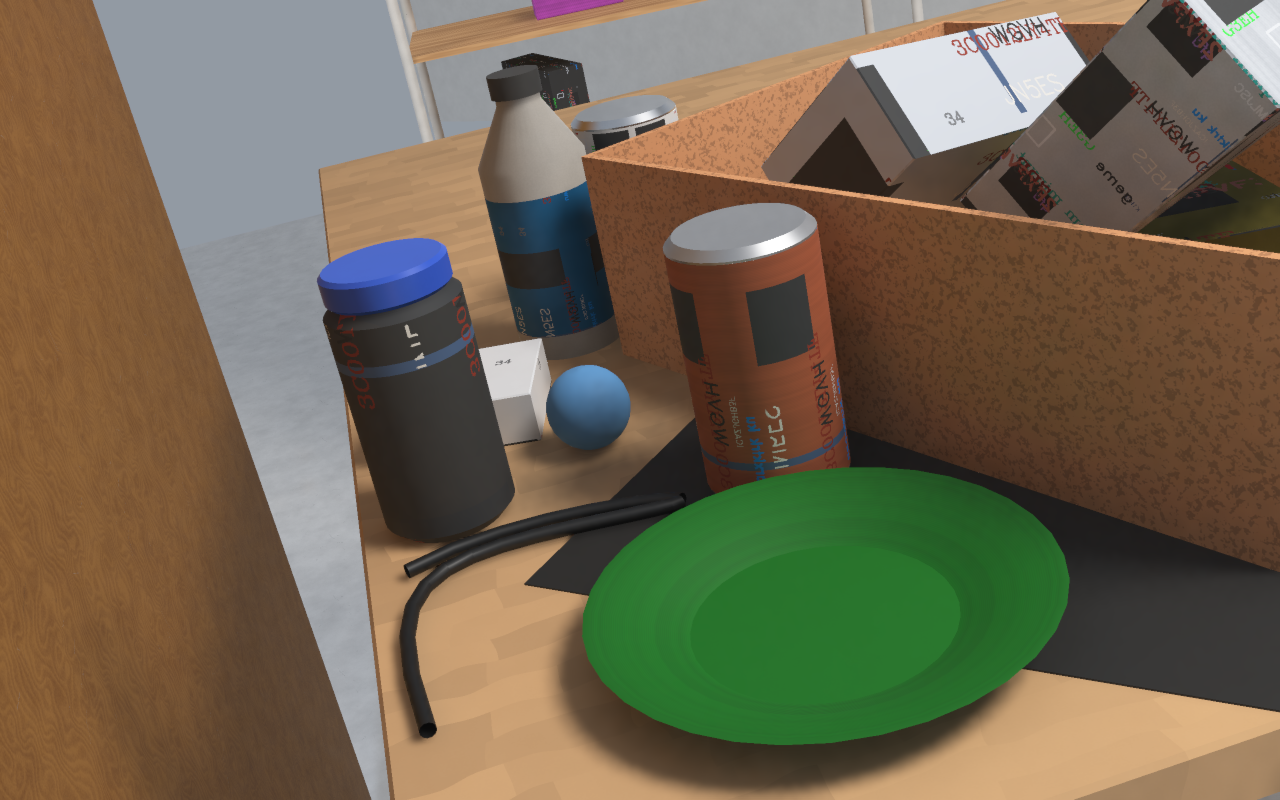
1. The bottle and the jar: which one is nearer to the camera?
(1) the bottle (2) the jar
2
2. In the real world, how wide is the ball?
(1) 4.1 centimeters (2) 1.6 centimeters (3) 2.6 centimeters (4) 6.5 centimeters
1
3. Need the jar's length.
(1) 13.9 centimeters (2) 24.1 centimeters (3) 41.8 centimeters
1
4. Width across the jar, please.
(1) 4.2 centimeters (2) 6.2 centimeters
2
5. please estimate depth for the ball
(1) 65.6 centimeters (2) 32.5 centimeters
1
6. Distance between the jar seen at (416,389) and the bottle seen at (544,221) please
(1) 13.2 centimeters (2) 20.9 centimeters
2
